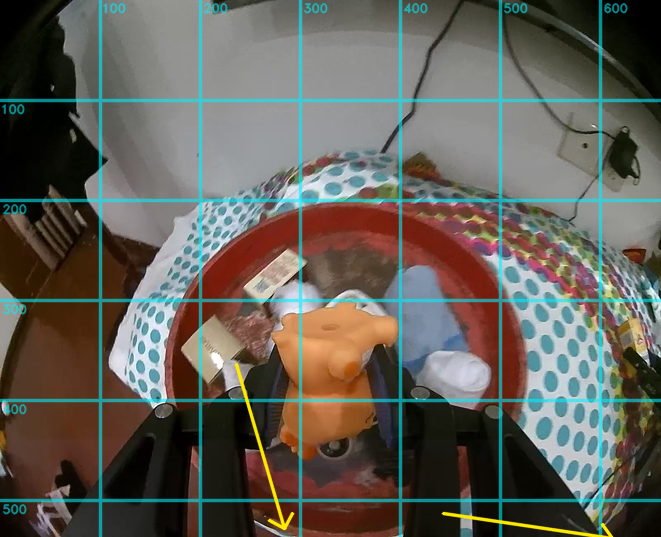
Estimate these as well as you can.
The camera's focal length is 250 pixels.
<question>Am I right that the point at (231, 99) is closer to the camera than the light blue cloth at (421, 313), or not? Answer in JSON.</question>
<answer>{"result": false}</answer>
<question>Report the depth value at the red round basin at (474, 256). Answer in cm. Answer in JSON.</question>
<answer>{"result_cm": 23.3}</answer>
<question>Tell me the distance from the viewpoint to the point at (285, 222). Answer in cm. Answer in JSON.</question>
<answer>{"result_cm": 28.4}</answer>
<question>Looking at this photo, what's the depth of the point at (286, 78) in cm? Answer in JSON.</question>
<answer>{"result_cm": 32.1}</answer>
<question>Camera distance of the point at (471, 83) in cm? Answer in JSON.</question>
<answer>{"result_cm": 23.5}</answer>
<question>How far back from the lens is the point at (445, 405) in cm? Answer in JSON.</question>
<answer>{"result_cm": 6.6}</answer>
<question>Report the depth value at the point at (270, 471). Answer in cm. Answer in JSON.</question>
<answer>{"result_cm": 16.3}</answer>
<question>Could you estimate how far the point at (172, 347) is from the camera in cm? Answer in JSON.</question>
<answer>{"result_cm": 19.1}</answer>
